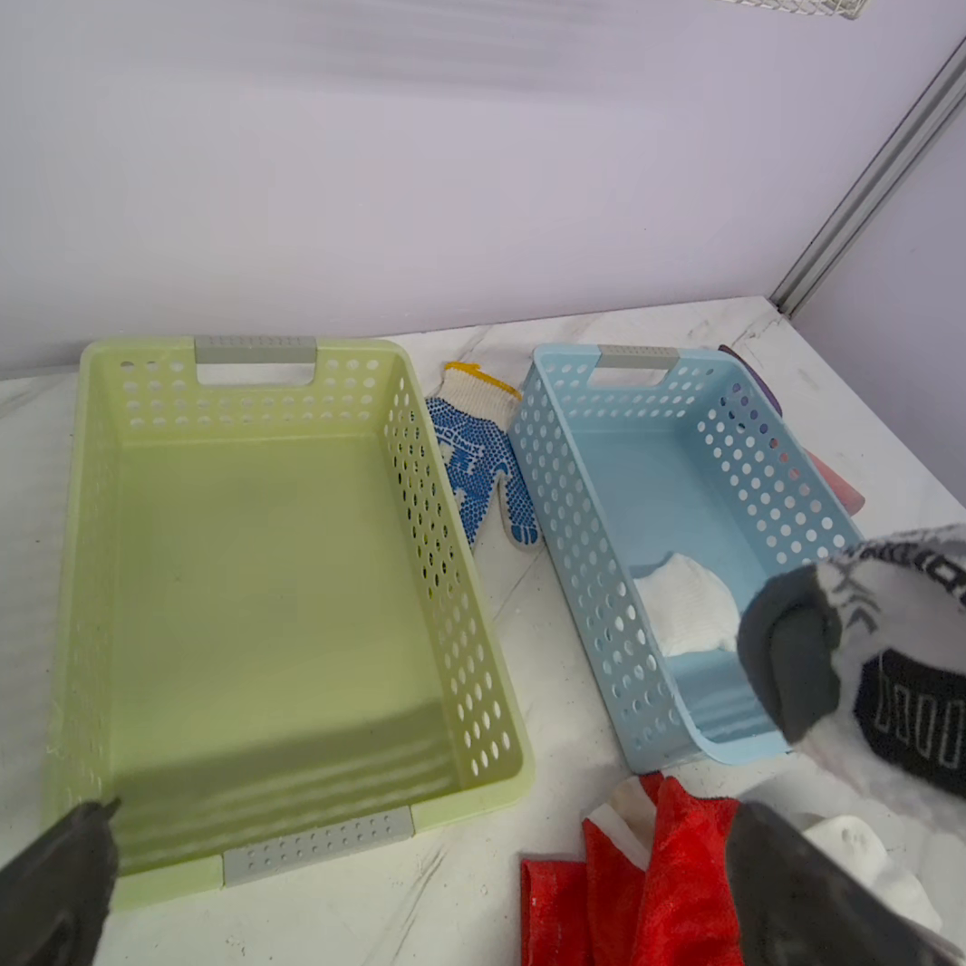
1. Name the object, the blue basket located at (x=571, y=485) or the green basket located at (x=94, y=560), that is farther from the gripper's fingertips.
the blue basket
2. Is the straight-line distance between the gripper's fingertips and the blue dotted glove at most 50 cm? Reply YES or NO.
YES
